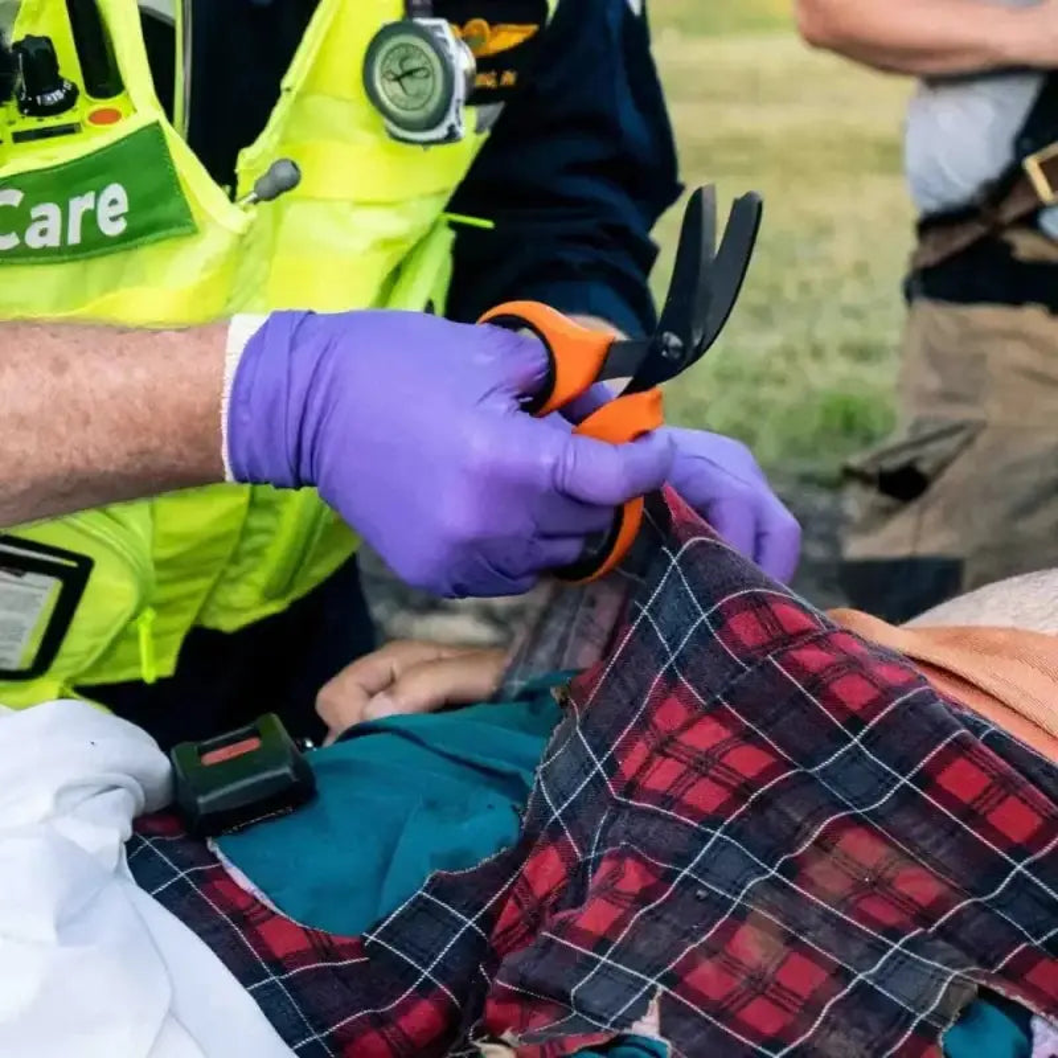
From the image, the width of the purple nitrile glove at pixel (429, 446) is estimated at ten centimetres.
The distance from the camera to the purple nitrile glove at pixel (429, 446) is eighty-one centimetres.
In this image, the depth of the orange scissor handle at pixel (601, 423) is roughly eighty-two centimetres.
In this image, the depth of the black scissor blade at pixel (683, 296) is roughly seventy-eight centimetres.
